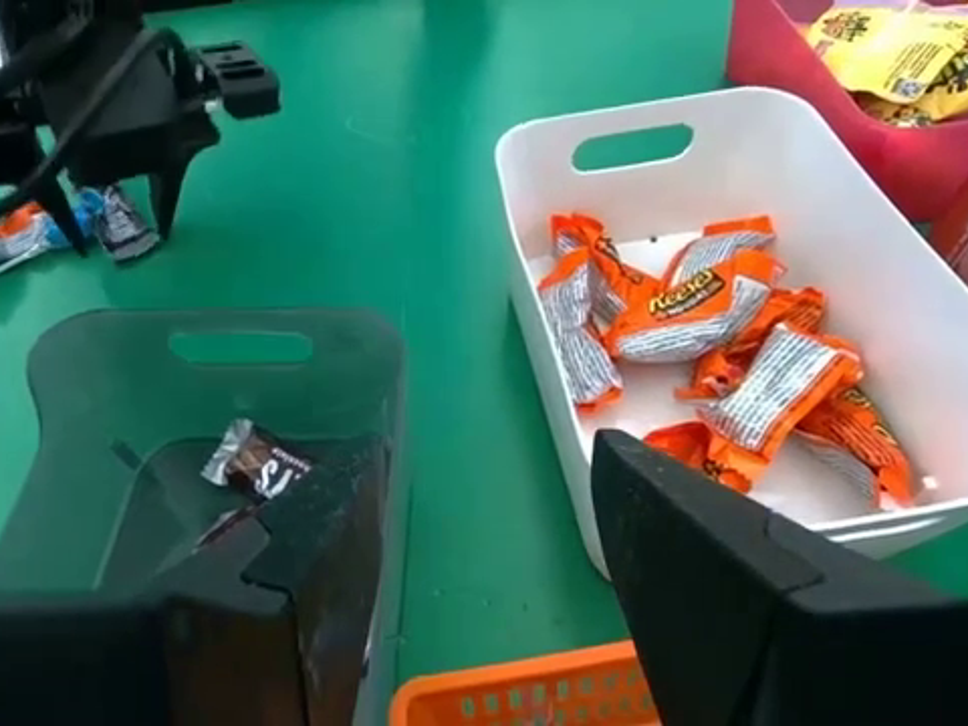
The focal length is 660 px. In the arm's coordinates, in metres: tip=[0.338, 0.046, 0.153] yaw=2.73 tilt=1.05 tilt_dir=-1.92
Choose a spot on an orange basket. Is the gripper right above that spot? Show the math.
Orange basket: pixel (579, 686)
Where the gripper would land: (499, 691)
Offset right in the picture ≈ 0.024 m
Offset up in the picture ≈ -0.009 m
Picture right, in the arm's axes = (cos(yaw), sin(yaw)) = (cos(2.73), sin(2.73)) = (-0.916, 0.400)
Picture up, in the arm's axes = (-sin(yaw), cos(yaw)) = (-0.400, -0.916)
Move = offset right × picture right + offset up × picture up = 0.024 × (-0.916, 0.400) + (-0.009) × (-0.400, -0.916) = (-0.018, 0.018) m
Goal = tip + move = (0.338, 0.046) + (-0.018, 0.018) = (0.320, 0.064) m
Length of the move = √((-0.018)² + 0.018²) = 0.025 m
Lined up (within 0.02 m)? 0.025 ≥ 0.02, so no
